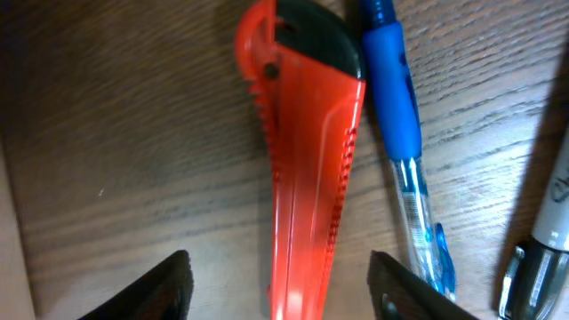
Q: A mislabeled point sits on the black-and-grey marker seen at column 536, row 274 although it was supposed to mark the orange cutter seen at column 297, row 47. Is the mistake an offset to the left or right?
A: right
Q: Suppose the robot picks up the orange cutter seen at column 297, row 47, then the black-and-grey marker seen at column 536, row 274. Which way does its hand move between the picks, left or right?
A: right
